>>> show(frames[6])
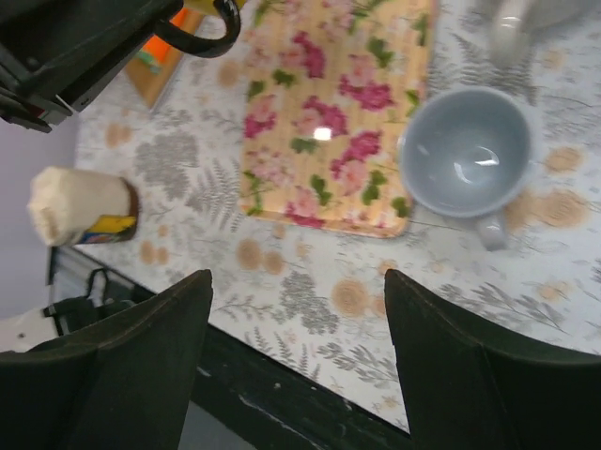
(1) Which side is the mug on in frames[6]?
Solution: right
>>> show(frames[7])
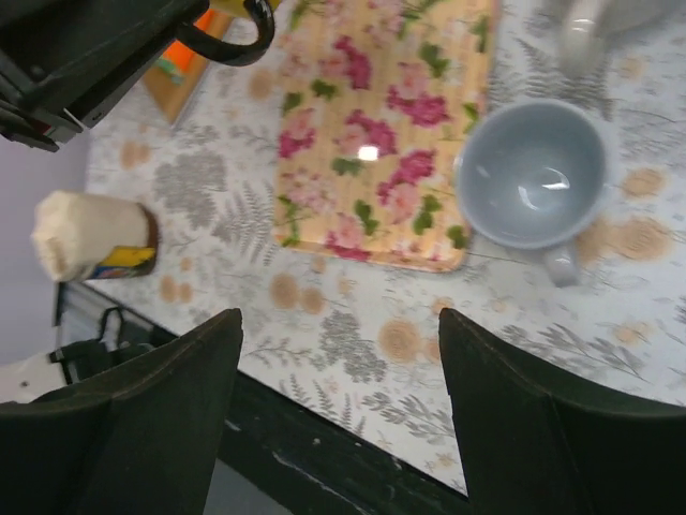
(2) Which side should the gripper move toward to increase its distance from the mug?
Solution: left
